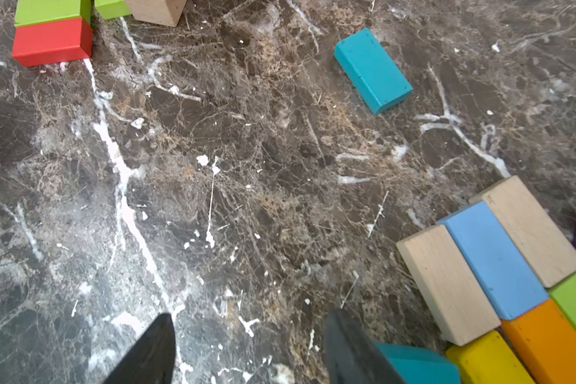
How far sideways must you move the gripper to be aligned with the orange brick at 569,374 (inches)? Compared with the fingertips, the orange brick at 569,374 sits off to the side by 7 in right.
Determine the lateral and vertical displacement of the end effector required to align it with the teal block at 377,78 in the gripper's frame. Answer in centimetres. The alignment correction needed for the teal block at 377,78 in the end effector's frame is 9 cm right and 5 cm up.
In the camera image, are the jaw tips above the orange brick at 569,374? Yes.
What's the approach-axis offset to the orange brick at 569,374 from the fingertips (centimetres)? Along the gripper's pointing direction, the orange brick at 569,374 lies ahead of the fingertips by 3 cm.
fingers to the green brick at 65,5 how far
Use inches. The Euclidean distance from the gripper fingertips to the green brick at 65,5 is 11 in.
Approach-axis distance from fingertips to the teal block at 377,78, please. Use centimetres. The approach-axis offset between the TCP and the teal block at 377,78 is 15 cm.
